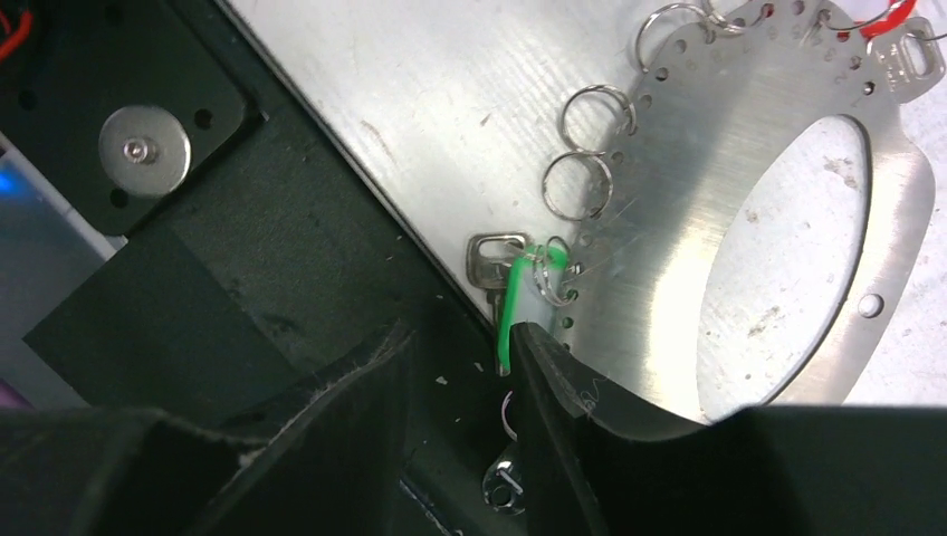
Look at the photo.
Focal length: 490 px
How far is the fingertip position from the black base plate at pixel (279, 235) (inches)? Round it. 3 in
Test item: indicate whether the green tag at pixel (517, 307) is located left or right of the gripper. right
